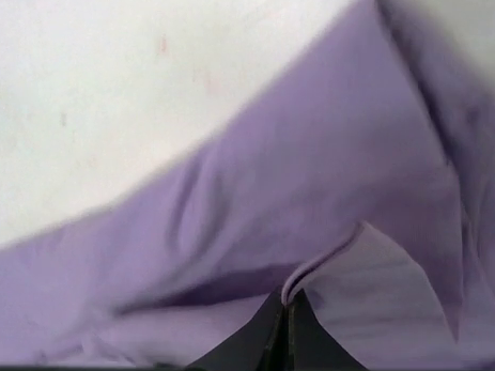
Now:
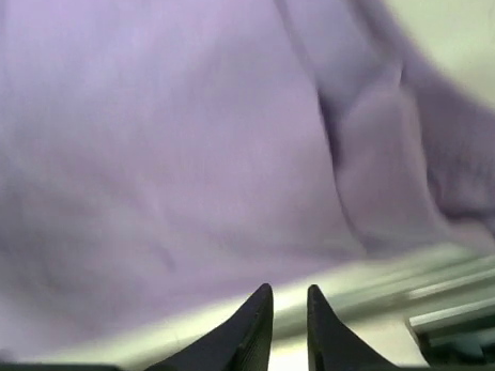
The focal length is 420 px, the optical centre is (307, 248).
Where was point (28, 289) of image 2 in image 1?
out of view
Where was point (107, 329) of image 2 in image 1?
out of view
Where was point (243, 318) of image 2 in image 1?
on the gripper
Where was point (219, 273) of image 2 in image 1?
out of view
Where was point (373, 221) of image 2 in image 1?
out of view
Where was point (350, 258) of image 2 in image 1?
out of view
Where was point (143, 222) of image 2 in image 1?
out of view
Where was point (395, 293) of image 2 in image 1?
out of view
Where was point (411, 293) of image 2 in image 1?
out of view
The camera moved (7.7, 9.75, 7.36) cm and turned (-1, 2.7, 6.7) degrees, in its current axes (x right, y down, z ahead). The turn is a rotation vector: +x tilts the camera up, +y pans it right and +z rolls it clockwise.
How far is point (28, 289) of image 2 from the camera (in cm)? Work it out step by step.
Match in image 1: out of view, so can't triangulate
Depth by eye ≈ 25.3 cm
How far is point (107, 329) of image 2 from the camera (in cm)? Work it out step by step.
Match in image 1: out of view, so can't triangulate
Depth by eye ≈ 27.5 cm
